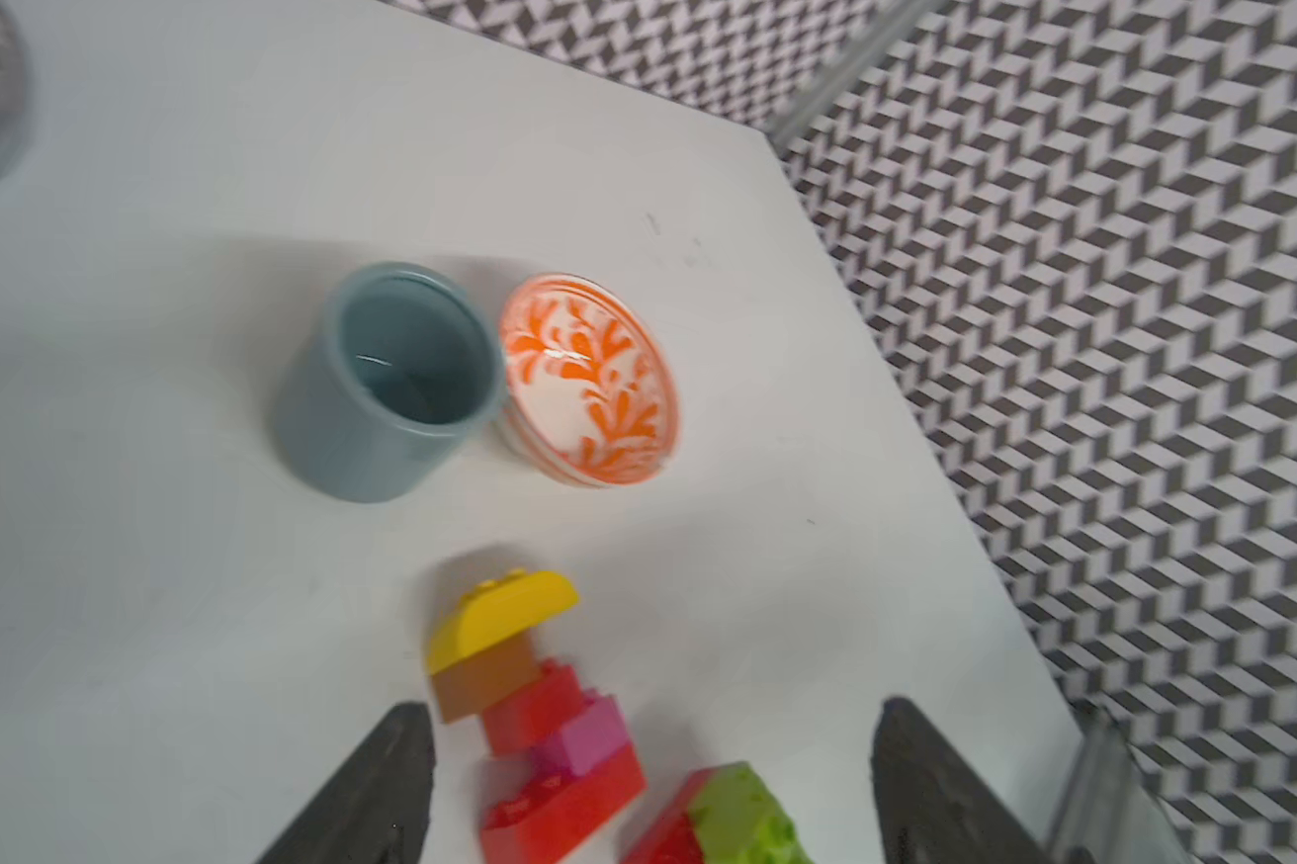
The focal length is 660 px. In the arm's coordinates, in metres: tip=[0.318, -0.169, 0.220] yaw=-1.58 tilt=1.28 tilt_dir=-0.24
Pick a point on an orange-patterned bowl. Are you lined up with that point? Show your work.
Orange-patterned bowl: pixel (591, 411)
Going straight down, the gripper lands at: (236, 860)
Gap right in the picture ≈ 0.119 m
Gap up in the picture ≈ 0.208 m
Picture right, in the arm's axes = (cos(yaw), sin(yaw)) = (cos(-1.58), sin(-1.58)) = (-0.009, -1.000)
Picture up, in the arm's axes = (-sin(yaw), cos(yaw)) = (1.000, -0.009)
Move = gap right * picture right + gap up * picture up = 0.119 * (-0.009, -1.000) + 0.208 * (1.000, -0.009) = (0.207, -0.121) m
Goal = tip + move = (0.318, -0.169) + (0.207, -0.121) = (0.525, -0.290) m
Length of the move = sqrt(0.207^2 + (-0.121)^2) = 0.240 m
Lined up (within 0.02 m)? 0.240 >= 0.02, so no
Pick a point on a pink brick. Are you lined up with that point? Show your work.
Pink brick: pixel (591, 736)
Going straight down, the gripper lands at: (236, 860)
Gap right in the picture ≈ 0.120 m
Gap up in the picture ≈ 0.046 m
Picture right, in the arm's axes = (cos(yaw), sin(yaw)) = (cos(-1.58), sin(-1.58)) = (-0.009, -1.000)
Picture up, in the arm's axes = (-sin(yaw), cos(yaw)) = (1.000, -0.009)
Move = gap right * picture right + gap up * picture up = 0.120 * (-0.009, -1.000) + 0.046 * (1.000, -0.009) = (0.045, -0.120) m
Goal = tip + move = (0.318, -0.169) + (0.045, -0.120) = (0.363, -0.289) m
Length of the move = sqrt(0.045^2 + (-0.120)^2) = 0.128 m
Lined up (within 0.02 m)? 0.128 >= 0.02, so no
